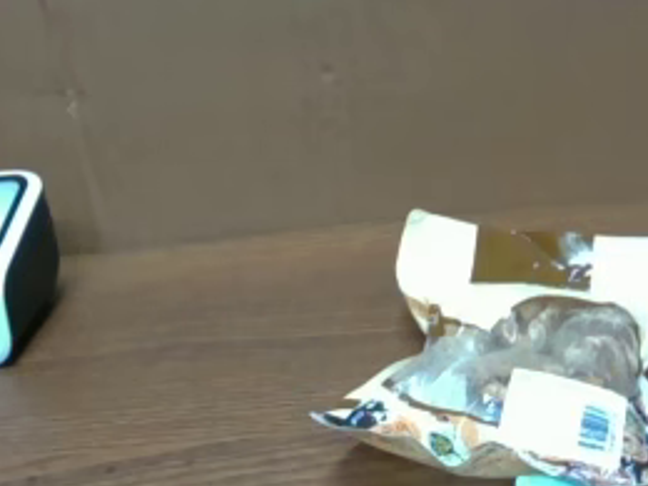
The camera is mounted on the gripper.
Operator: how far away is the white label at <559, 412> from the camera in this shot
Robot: approx. 34.7 cm
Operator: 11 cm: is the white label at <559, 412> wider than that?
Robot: nope
